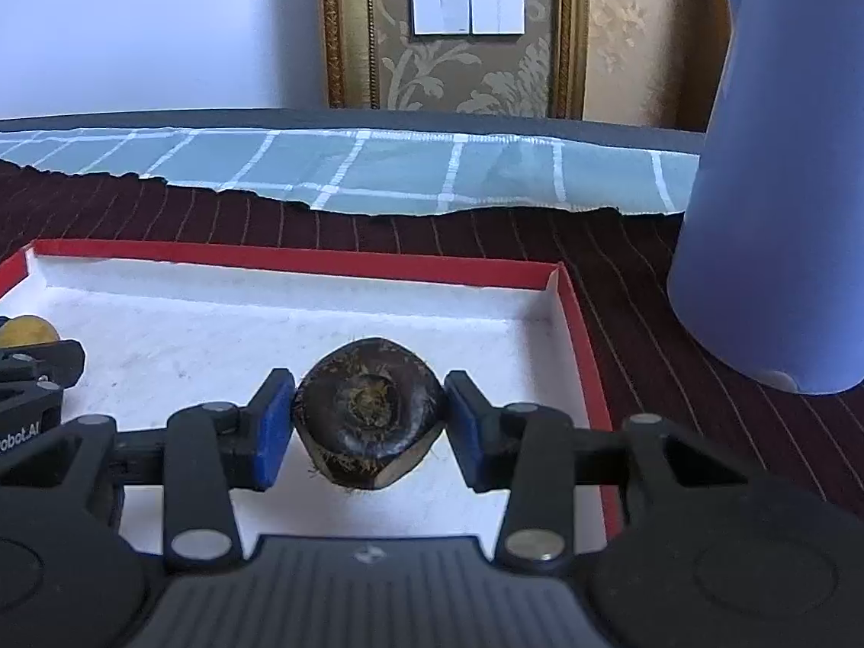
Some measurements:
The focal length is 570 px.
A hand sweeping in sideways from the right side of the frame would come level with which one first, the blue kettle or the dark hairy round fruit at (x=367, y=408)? The blue kettle
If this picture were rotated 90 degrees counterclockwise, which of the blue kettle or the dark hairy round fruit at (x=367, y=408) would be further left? The blue kettle
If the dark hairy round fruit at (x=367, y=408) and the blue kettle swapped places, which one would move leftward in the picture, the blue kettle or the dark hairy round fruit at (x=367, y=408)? The blue kettle
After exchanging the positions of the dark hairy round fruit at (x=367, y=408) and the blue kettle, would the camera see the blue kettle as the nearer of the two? Yes
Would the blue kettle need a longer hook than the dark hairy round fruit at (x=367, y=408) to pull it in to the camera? Yes
